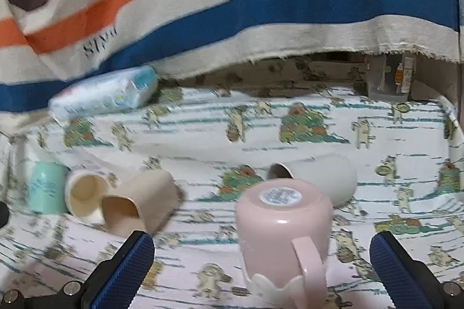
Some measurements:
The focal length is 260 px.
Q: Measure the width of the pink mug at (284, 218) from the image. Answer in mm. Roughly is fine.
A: 72
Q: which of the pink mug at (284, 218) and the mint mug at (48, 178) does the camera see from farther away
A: mint mug
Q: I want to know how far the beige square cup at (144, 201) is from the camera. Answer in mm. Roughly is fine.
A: 292
